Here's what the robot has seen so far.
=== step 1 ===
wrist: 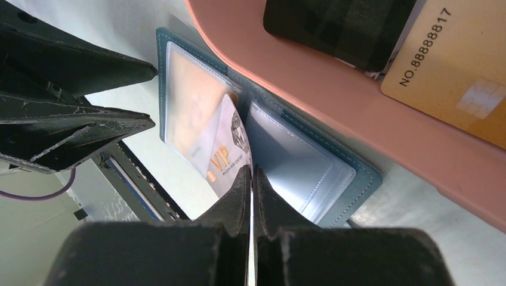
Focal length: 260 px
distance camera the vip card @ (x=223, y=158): 16.1 cm.
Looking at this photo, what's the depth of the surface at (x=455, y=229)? 10.8 cm.
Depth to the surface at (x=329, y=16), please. 9.2 cm.
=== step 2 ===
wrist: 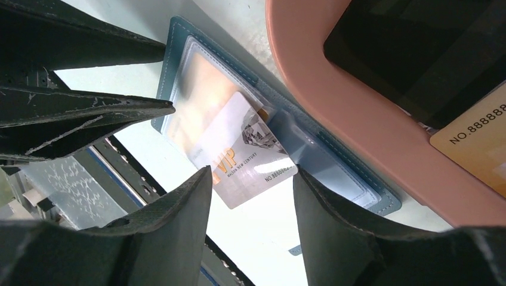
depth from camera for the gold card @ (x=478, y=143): 9.4 cm.
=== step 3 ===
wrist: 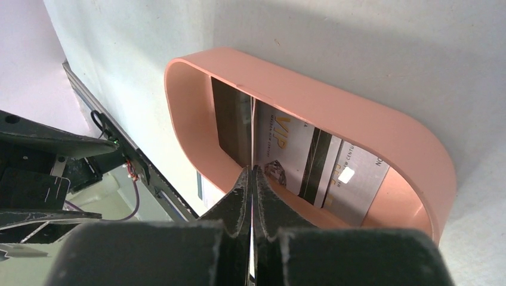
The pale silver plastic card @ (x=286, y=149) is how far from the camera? 17.8 cm.
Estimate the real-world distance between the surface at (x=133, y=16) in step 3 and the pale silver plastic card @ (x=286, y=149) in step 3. 22.6 cm.
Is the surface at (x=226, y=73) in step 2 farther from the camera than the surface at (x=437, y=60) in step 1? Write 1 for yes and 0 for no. 1
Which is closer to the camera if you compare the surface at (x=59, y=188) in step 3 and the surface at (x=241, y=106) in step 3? The surface at (x=241, y=106) in step 3.
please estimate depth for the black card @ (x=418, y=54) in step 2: 8.7 cm.
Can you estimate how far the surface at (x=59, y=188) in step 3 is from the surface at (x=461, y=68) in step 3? 31.3 cm.
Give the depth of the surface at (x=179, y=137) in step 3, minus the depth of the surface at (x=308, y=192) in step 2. 10.6 cm.
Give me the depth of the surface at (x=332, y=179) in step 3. 16.4 cm.
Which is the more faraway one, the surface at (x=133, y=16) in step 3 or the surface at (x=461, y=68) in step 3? The surface at (x=133, y=16) in step 3.
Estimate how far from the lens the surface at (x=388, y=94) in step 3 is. 12.4 cm.
